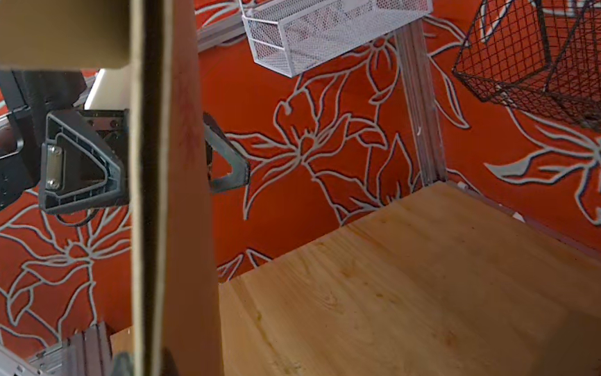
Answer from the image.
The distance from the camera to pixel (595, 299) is 31 in.
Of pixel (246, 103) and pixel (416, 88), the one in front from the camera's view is pixel (246, 103).
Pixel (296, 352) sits 30 in from the camera.
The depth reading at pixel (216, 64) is 32 in.
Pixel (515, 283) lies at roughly 33 in from the camera.
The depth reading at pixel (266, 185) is 38 in.
